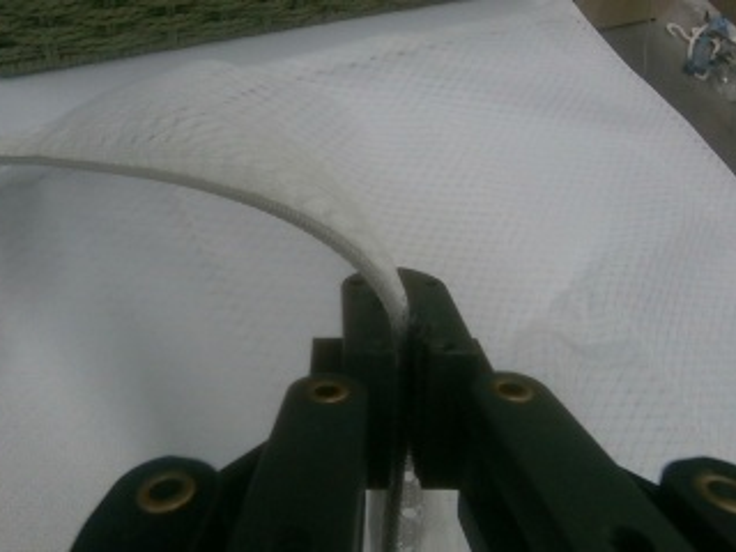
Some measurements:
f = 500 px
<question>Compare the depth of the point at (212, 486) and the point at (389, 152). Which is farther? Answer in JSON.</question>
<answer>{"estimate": "point at (389, 152)"}</answer>
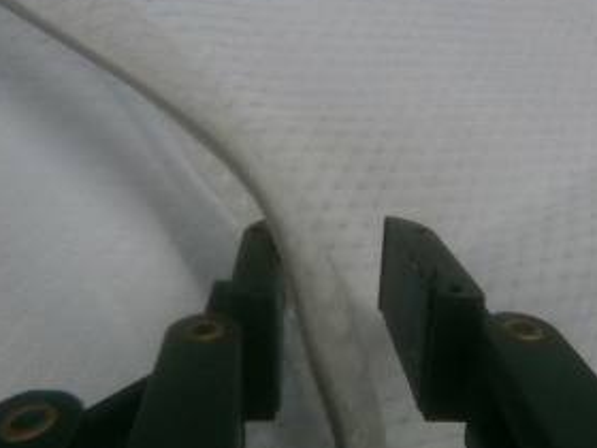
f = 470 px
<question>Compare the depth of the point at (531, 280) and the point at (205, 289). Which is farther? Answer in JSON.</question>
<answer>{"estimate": "point at (531, 280)"}</answer>
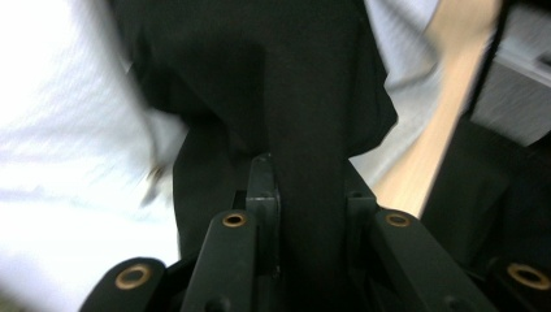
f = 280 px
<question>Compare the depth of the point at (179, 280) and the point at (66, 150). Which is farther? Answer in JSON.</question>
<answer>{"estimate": "point at (66, 150)"}</answer>
